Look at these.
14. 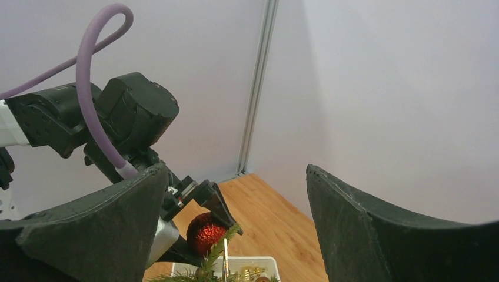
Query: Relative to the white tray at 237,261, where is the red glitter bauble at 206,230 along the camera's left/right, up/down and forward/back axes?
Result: left 25 mm / up 219 mm / back 370 mm
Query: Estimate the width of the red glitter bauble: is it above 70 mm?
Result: no
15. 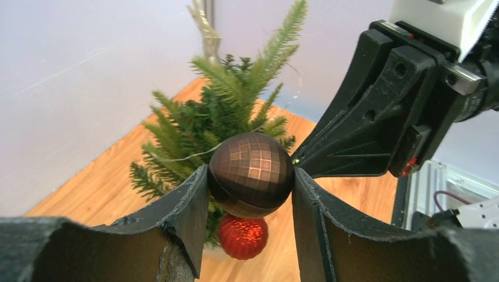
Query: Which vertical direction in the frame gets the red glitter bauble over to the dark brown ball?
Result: up
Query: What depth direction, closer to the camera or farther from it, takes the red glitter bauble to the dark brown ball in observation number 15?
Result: closer
